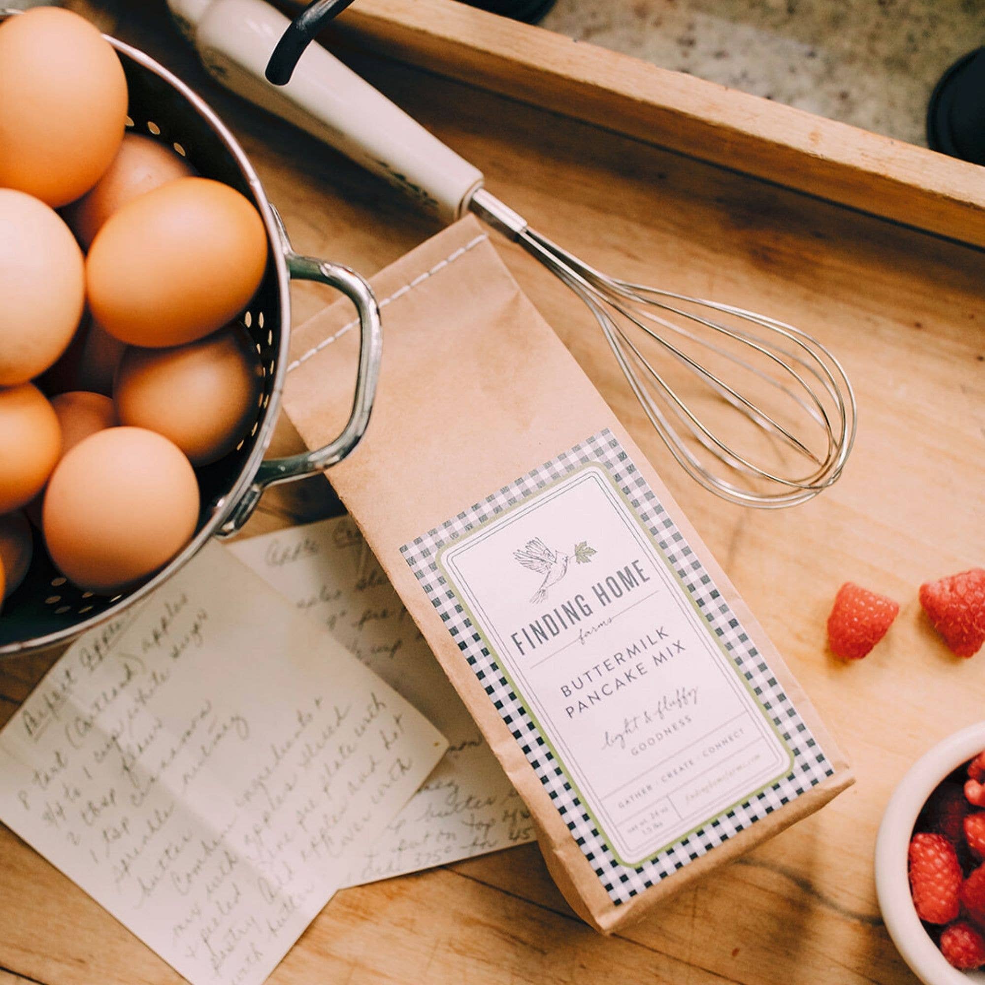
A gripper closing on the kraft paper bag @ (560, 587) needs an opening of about 9 cm.
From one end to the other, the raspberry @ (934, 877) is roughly 3 cm.
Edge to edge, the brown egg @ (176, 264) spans 4 cm.
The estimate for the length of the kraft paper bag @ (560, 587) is 22 cm.
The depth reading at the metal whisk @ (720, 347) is 45 cm.
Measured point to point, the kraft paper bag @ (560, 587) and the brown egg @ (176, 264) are 16 cm apart.
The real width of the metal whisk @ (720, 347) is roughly 6 cm.
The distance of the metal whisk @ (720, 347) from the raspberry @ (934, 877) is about 19 cm.
